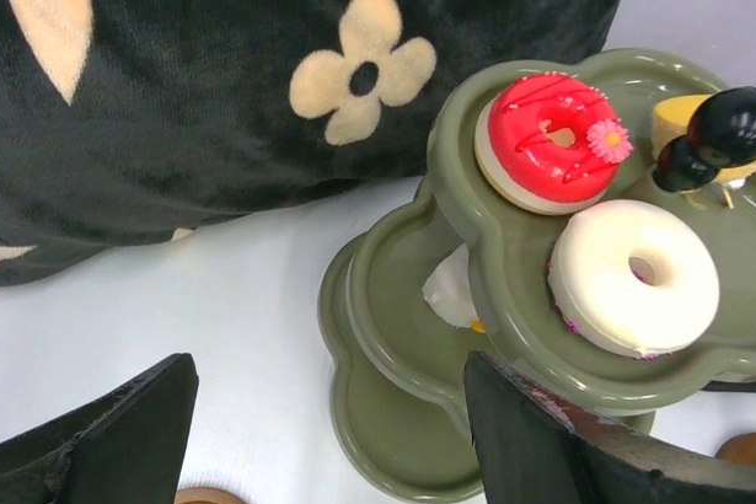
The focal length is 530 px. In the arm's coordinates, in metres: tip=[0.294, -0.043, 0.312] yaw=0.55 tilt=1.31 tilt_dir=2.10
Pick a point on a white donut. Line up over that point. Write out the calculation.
White donut: pixel (641, 318)
Going straight down, the gripper lands at: (294, 476)
Gap right in the image ≈ 0.126 m
Gap up in the image ≈ 0.032 m
Image right, in the arm's axes = (cos(yaw), sin(yaw)) = (cos(0.55), sin(0.55)) = (0.853, 0.523)
Image up, in the arm's axes = (-sin(yaw), cos(yaw)) = (-0.523, 0.853)
Move = gap right × image right + gap up × image up = 0.126 × (0.853, 0.523) + 0.032 × (-0.523, 0.853) = (0.091, 0.093) m
Target = tip + move = (0.294, -0.043) + (0.091, 0.093) = (0.385, 0.050) m
Distance to move = √(0.091² + 0.093²) = 0.130 m
Lined up already (within 0.02 m)? 0.130 ≥ 0.02, so no
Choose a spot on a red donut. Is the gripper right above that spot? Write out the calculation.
Red donut: pixel (551, 172)
Going straight down, the gripper lands at: (294, 476)
Gap right in the image ≈ 0.098 m
Gap up in the image ≈ 0.097 m
Image right, in the arm's axes = (cos(yaw), sin(yaw)) = (cos(0.55), sin(0.55)) = (0.853, 0.523)
Image up, in the arm's axes = (-sin(yaw), cos(yaw)) = (-0.523, 0.853)
Move = gap right × image right + gap up × image up = 0.098 × (0.853, 0.523) + 0.097 × (-0.523, 0.853) = (0.033, 0.134) m
Target = tip + move = (0.294, -0.043) + (0.033, 0.134) = (0.327, 0.091) m
Distance to move = √(0.033² + 0.134²) = 0.138 m
Lined up (within 0.02 m)? 0.138 ≥ 0.02, so no
